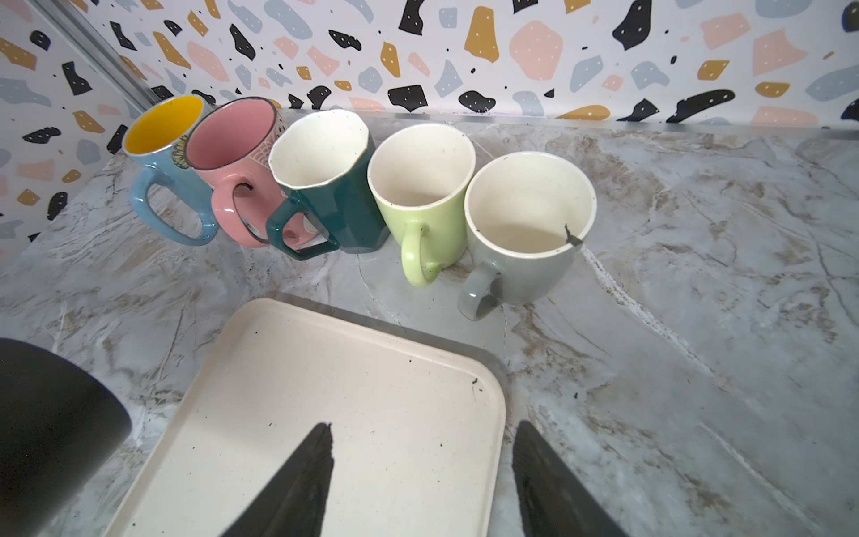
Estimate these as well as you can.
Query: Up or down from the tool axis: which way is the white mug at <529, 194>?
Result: Move up.
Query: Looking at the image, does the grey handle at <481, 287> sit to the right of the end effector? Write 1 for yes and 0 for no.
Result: 1
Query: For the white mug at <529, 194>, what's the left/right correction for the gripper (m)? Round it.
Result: About 0.08 m to the right.
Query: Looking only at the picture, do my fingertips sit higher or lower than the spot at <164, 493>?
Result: In the picture, the fingertips appear higher than the spot at <164, 493>.
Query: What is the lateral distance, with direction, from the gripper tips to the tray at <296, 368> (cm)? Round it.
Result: From here, 11 cm to the left.
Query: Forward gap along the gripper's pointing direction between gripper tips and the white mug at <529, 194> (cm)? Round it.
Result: About 16 cm, forward only.
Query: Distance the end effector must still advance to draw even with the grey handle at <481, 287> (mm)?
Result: Approx. 99 mm.
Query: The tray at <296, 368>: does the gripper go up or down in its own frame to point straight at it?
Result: Go down.
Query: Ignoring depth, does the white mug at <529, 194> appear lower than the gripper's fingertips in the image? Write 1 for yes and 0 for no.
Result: 0.
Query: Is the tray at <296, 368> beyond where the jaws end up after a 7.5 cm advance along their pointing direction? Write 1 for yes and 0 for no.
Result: 1
